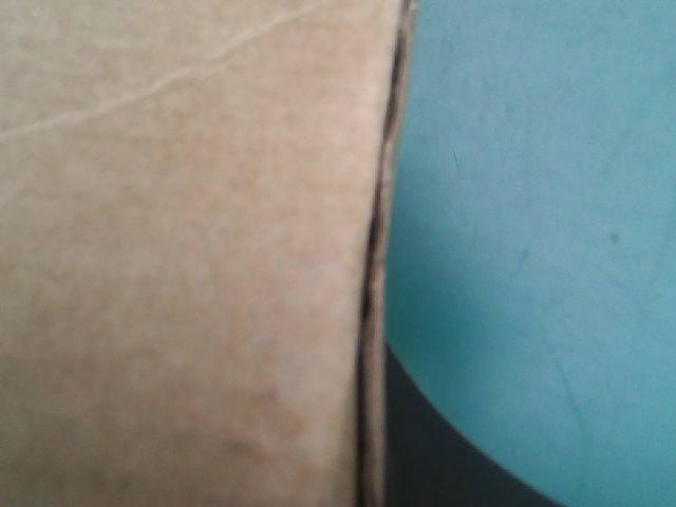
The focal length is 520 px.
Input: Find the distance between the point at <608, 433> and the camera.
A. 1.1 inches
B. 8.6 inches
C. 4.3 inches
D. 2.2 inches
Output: B
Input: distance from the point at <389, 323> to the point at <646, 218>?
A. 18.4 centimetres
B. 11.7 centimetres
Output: B
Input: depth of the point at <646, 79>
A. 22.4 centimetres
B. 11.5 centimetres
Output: A
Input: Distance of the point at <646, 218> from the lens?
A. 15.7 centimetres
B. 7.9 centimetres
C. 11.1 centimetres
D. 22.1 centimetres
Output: D
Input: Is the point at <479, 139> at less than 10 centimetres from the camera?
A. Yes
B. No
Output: B
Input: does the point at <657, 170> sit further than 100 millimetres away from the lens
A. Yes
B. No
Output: A
